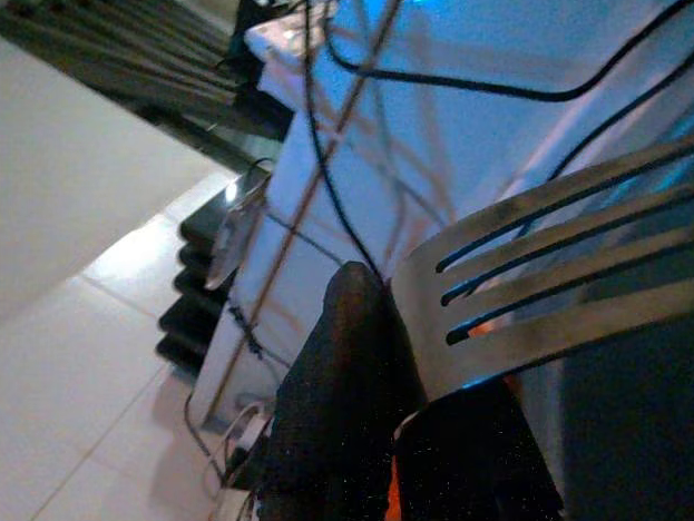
Camera-to-pixel (242, 253) range?
(a) 94.0 cm
(b) 50.3 cm
Answer: (b) 50.3 cm
Camera-to-pixel (353, 123) range?
(a) 203.8 cm
(b) 66.7 cm
(c) 116.6 cm
(d) 38.2 cm
Answer: (d) 38.2 cm
Camera-to-pixel (363, 336) range?
(a) 4.1 cm
(b) 6.6 cm
(c) 10.4 cm
(d) 2.6 cm
Answer: (b) 6.6 cm
